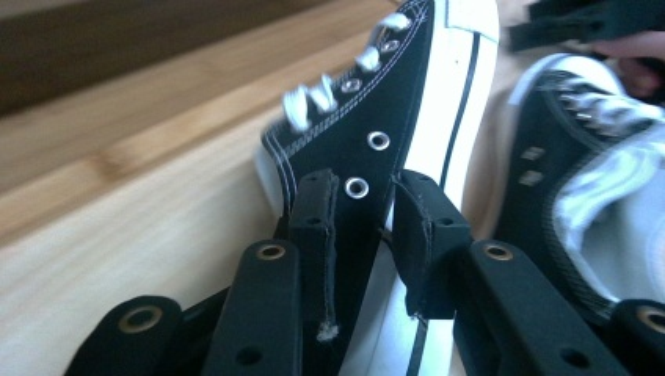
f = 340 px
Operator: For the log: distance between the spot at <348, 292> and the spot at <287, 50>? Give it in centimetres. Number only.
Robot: 21.7
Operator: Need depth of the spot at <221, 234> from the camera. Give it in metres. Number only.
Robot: 0.176
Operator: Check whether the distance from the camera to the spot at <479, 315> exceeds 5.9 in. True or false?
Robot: false
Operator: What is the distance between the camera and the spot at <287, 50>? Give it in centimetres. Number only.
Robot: 26.6
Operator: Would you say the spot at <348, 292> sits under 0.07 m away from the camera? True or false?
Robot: false
